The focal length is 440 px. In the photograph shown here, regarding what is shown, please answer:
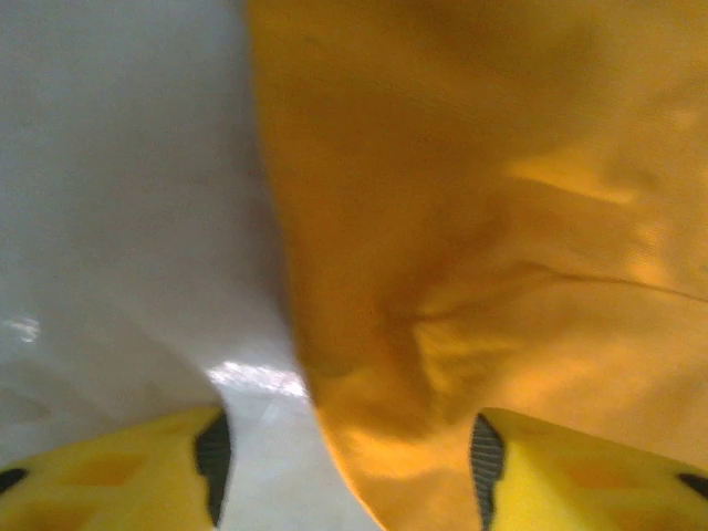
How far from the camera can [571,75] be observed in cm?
8.6

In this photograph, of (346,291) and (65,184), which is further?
(346,291)

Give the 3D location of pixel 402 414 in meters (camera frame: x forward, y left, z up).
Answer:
(0.103, -0.013, -0.034)

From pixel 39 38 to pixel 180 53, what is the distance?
18 millimetres

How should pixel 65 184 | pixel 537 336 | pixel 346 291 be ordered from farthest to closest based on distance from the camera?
pixel 537 336
pixel 346 291
pixel 65 184

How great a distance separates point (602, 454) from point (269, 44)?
0.085 meters

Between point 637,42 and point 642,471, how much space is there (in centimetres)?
8.1

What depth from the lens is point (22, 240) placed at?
0.067 metres

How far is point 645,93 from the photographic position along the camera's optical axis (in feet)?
0.306

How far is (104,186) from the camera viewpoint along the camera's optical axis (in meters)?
0.068

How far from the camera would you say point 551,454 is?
2.82 inches

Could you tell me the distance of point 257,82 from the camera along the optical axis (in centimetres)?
6.9

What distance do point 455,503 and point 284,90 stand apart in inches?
4.71

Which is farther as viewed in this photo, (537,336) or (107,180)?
(537,336)

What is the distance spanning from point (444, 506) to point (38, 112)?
0.133 m

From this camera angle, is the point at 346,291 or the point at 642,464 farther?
the point at 346,291

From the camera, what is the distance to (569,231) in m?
0.102

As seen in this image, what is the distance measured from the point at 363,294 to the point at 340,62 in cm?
4.4

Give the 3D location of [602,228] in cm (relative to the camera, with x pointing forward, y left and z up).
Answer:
(10.5, -6.2, 1.0)

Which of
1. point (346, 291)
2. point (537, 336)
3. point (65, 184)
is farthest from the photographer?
point (537, 336)

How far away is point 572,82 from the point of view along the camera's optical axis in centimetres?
8.6

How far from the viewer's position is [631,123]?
95mm

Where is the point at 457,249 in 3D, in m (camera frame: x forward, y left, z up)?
(0.094, -0.024, 0.004)
